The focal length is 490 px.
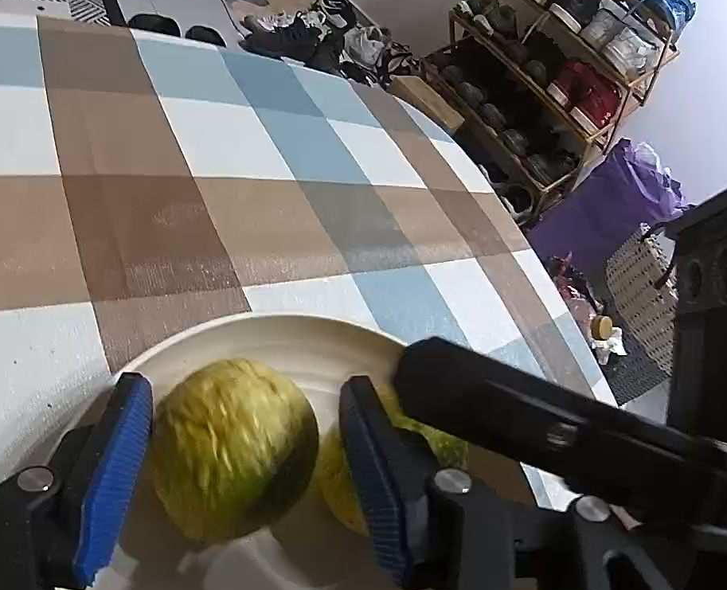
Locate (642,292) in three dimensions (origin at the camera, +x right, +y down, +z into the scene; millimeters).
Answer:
(632, 7, 967)

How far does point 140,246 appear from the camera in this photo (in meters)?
0.178

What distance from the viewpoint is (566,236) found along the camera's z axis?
1372 mm

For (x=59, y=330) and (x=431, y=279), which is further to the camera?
(x=431, y=279)

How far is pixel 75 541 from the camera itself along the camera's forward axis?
6.1cm

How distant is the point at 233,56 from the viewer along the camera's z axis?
12.35 inches

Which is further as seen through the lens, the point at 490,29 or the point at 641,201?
the point at 490,29

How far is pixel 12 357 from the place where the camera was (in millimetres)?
122

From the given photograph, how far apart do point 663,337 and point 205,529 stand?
113.2 centimetres

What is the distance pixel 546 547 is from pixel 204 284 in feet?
0.514

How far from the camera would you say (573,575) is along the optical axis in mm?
66

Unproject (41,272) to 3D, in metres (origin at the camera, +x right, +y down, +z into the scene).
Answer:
(-0.110, -0.006, 0.143)

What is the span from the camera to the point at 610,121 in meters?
1.315

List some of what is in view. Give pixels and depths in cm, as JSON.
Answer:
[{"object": "white plate", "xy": [259, 337], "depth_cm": 15.9}, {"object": "wrinkled green-yellow fruit", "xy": [232, 461], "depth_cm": 10.5}]

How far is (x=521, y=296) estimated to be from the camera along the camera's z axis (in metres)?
0.357

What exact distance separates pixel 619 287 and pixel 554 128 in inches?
28.60

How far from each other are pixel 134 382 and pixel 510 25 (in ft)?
5.655

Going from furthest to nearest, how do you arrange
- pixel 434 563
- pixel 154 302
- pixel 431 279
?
pixel 431 279 > pixel 154 302 > pixel 434 563
